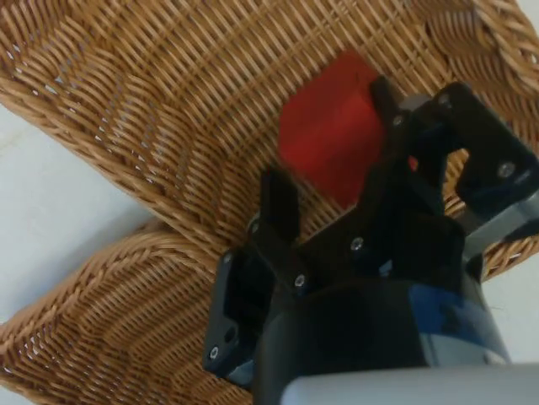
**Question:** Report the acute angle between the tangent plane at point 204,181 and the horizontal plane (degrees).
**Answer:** 70

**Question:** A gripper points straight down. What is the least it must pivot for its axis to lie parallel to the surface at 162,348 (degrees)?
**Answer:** 89

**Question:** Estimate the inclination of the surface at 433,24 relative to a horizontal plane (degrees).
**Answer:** 69

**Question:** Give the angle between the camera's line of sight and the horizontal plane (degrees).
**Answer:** 52

